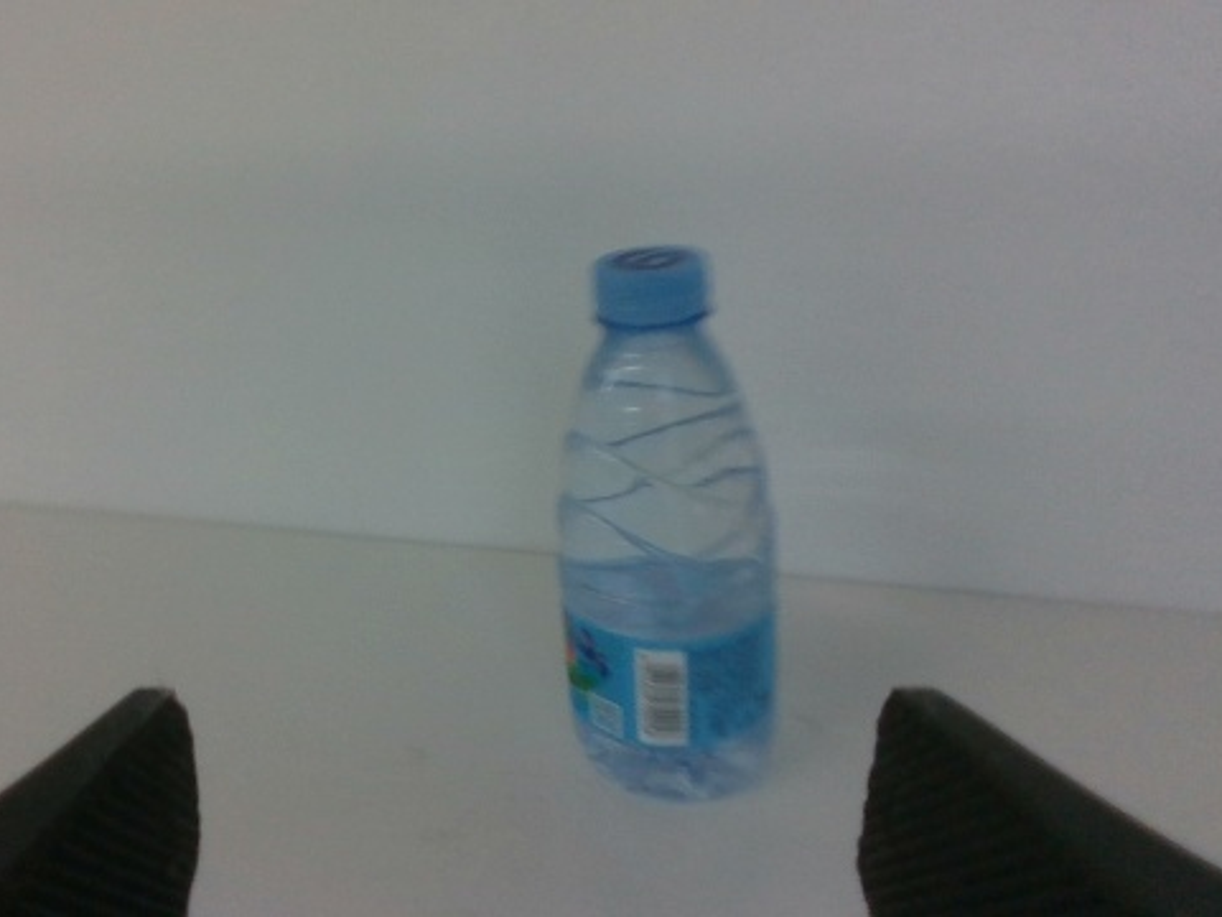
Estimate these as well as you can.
(1) Along its longest axis, how long is the bottle? [m]
Solution: Roughly 0.167 metres.
(2) Can I get the width of the bottle? [m]
Solution: It measures about 0.062 metres.
